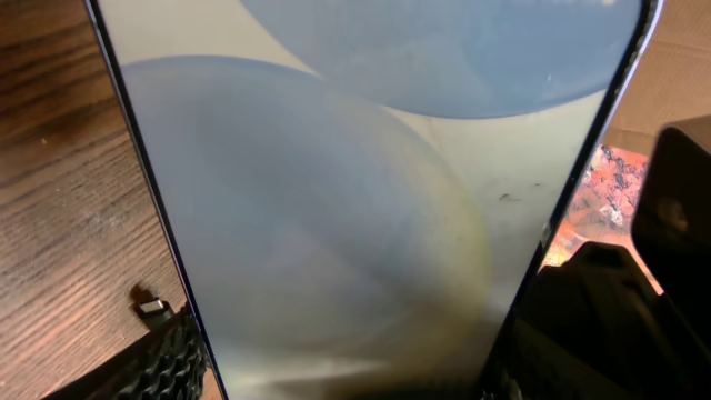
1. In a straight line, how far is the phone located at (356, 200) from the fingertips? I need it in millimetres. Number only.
45
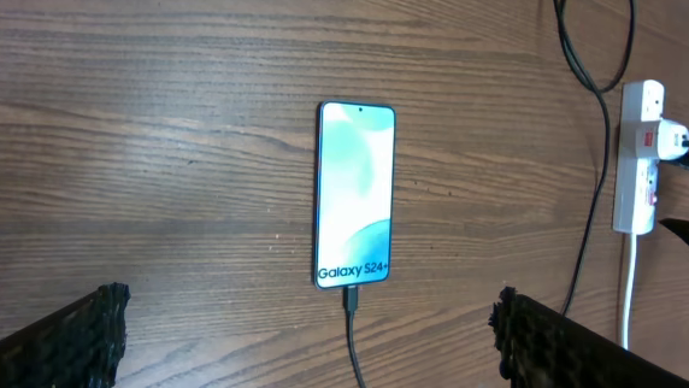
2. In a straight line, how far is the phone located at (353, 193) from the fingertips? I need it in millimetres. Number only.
247
